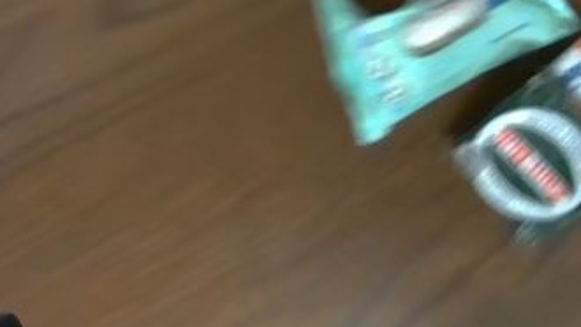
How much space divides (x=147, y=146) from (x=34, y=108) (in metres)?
0.09

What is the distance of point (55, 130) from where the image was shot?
376 mm

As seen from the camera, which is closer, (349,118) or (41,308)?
(349,118)

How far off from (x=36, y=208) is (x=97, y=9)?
0.14m

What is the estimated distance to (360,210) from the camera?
32.8cm

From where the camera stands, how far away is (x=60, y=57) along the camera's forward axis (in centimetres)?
37.6

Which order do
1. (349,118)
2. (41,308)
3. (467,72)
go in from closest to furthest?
(467,72) < (349,118) < (41,308)

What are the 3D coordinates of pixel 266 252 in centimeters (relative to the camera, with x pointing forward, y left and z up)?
(34.0, 1.4, -5.2)

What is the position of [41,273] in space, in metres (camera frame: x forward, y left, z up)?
(0.375, 0.161, -0.071)

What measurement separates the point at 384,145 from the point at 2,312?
0.27 meters

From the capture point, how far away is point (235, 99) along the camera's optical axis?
347 mm

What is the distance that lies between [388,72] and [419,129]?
0.04 metres

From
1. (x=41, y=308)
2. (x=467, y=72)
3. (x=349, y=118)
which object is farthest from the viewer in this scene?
(x=41, y=308)

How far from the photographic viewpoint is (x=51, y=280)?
373 millimetres

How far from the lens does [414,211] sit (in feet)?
1.05

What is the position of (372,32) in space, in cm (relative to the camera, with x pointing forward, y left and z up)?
(28.9, -4.2, 6.7)

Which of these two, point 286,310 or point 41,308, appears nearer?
point 286,310

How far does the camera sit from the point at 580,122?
10.31 inches

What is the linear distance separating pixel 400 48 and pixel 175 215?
169 mm

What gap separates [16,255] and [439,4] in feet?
1.00

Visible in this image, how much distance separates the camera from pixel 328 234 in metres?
0.33

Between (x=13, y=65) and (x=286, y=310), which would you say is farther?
(x=13, y=65)

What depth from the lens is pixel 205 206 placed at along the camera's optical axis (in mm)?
350
